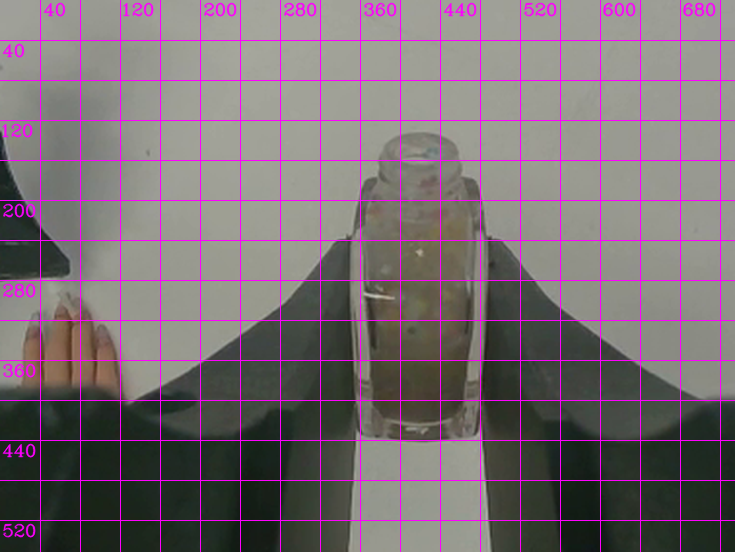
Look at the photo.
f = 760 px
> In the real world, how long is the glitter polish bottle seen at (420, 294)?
4.8 centimeters
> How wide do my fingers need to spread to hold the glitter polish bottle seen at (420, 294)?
2.0 centimeters
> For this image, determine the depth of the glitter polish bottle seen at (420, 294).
11.3 centimeters
